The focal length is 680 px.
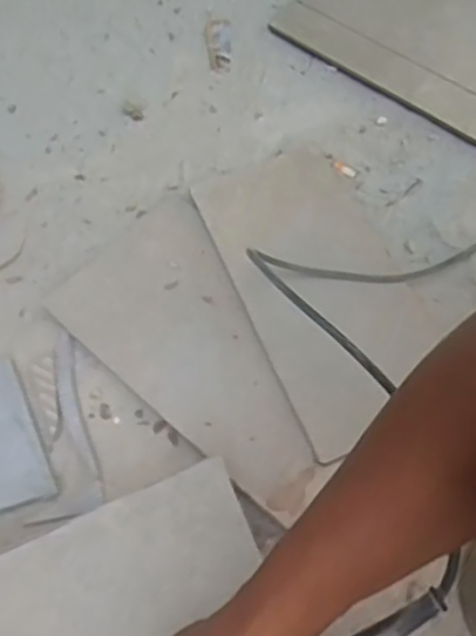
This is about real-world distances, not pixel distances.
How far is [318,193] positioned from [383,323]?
6.34 inches

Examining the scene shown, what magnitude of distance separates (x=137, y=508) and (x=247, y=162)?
38.8cm

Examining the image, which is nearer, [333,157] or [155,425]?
[155,425]

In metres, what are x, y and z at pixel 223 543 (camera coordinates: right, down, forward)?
(-0.009, 0.152, 0.479)

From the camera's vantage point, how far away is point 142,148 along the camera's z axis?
2.523 ft

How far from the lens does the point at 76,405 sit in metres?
0.627

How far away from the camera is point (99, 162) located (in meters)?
0.766

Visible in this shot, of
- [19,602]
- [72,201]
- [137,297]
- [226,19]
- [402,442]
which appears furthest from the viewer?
[226,19]

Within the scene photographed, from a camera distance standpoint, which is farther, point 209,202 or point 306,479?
point 209,202

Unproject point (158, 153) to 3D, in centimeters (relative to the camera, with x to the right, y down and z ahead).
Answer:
(-8.8, -18.4, 76.1)

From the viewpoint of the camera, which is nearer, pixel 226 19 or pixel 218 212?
pixel 218 212

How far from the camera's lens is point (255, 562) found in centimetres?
47.7

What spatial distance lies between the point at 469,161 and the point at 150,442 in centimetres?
41.7

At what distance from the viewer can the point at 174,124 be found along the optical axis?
30.76 inches

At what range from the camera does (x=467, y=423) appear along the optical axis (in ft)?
0.949

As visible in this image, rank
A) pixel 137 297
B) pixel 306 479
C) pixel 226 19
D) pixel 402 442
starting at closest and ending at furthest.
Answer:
pixel 402 442, pixel 306 479, pixel 137 297, pixel 226 19

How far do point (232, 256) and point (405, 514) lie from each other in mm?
392

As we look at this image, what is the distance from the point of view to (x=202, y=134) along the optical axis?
76.8cm

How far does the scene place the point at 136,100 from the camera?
0.802 metres

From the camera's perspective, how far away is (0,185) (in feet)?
2.512

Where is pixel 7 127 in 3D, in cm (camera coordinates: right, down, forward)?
(-26.8, -22.4, 80.9)

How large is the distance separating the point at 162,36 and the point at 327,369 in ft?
1.705

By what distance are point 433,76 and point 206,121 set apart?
0.259m
